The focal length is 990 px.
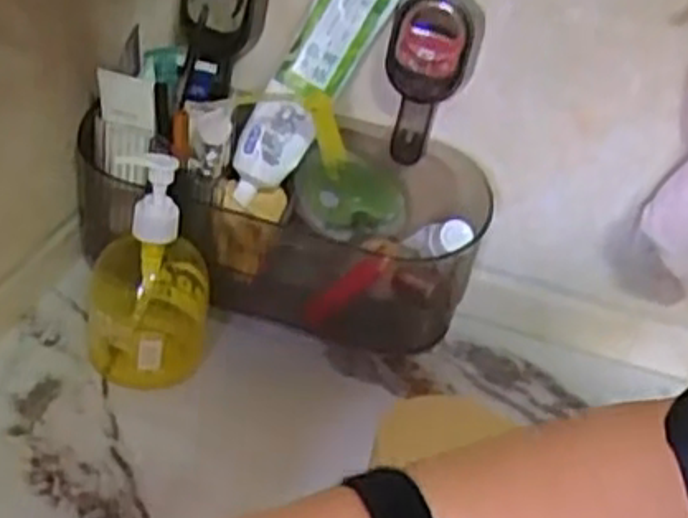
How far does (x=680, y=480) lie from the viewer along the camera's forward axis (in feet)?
1.155

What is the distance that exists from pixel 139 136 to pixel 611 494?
436 millimetres

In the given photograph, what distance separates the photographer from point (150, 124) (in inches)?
27.25

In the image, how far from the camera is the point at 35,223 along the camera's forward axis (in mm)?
734

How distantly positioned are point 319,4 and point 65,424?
1.142ft

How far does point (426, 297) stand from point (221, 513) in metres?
0.214

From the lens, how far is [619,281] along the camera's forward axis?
780 mm

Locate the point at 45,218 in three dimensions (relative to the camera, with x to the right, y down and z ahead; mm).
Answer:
(-231, -31, 744)

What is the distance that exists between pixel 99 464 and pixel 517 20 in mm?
411

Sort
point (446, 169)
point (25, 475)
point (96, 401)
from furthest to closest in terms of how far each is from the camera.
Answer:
point (446, 169) > point (96, 401) > point (25, 475)

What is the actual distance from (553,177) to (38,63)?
38.5cm

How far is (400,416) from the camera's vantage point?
611 millimetres

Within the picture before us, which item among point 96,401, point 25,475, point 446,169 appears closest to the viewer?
point 25,475

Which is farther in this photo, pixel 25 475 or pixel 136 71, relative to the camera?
pixel 136 71

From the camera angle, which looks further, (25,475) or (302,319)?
(302,319)

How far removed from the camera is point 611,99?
705 mm

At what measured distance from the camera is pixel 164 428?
0.691m

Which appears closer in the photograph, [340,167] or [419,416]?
[419,416]

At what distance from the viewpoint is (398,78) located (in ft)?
2.334

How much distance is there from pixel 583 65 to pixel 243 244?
0.273 metres

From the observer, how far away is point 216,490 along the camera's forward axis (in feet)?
2.315

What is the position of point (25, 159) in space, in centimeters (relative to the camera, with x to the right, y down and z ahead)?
(-23.4, -7.4, 70.8)

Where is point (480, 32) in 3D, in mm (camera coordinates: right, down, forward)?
(96, -161, 712)
